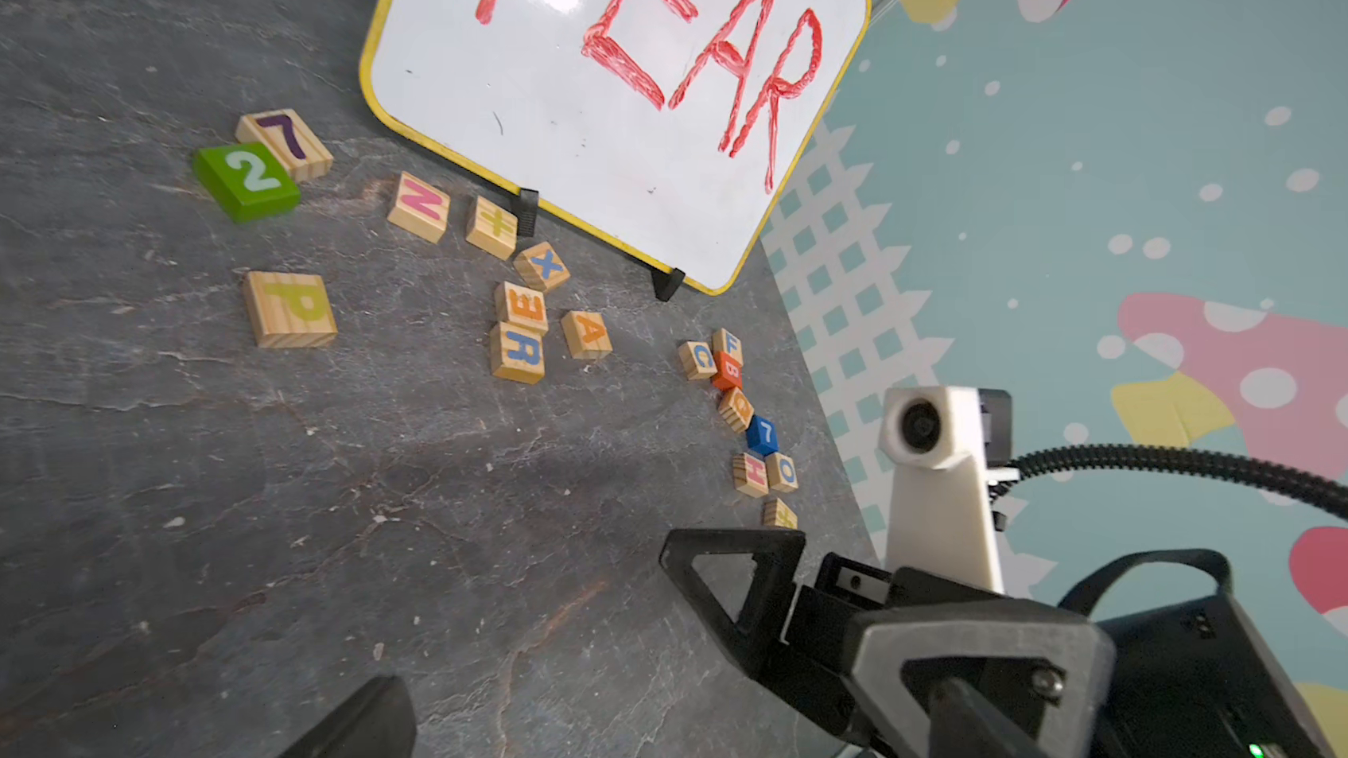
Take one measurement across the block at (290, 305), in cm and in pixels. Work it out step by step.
Physical size ≈ 3.3 cm
Edges: (290, 274), (290, 347)
Size in pixels = 347 - 274 = 73 px
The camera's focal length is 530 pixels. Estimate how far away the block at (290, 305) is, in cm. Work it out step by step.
Distance from the camera = focal length × physical size / size in pixels = 530 × 3.3 / 73 = 24.0 cm
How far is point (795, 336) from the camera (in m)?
0.751
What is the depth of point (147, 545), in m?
0.193
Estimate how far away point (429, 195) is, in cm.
33.1
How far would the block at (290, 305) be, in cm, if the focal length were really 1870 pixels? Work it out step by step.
Distance from the camera = focal length × physical size / size in pixels = 1870 × 3.3 / 73 = 84.5 cm
